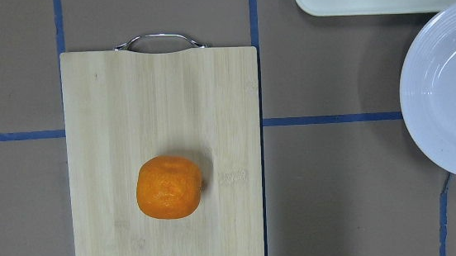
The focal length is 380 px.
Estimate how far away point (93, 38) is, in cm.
47.2
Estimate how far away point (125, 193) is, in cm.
47.5
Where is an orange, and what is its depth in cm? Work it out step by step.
Location: (169, 180)
Opposite edges: (137, 187), (201, 187)
Span in the image = 201 − 137 = 64 px
Actual span ≈ 7.1 cm
Depth = focal length × actual span ÷ span in the image = 380 × 7.1 ÷ 64 = 42.2 cm
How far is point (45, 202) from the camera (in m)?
0.487
